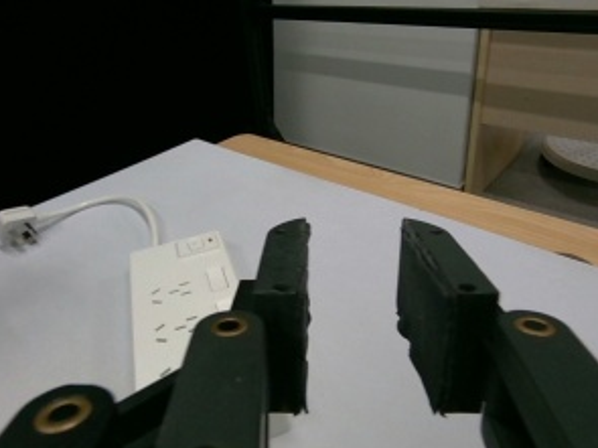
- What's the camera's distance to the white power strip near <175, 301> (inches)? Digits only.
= 13.7
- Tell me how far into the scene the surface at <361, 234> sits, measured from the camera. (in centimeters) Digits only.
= 44.4
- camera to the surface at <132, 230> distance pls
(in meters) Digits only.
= 0.493
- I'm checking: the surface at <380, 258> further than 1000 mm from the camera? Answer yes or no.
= No
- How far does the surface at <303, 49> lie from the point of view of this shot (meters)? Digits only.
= 1.730
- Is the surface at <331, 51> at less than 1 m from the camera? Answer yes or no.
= No
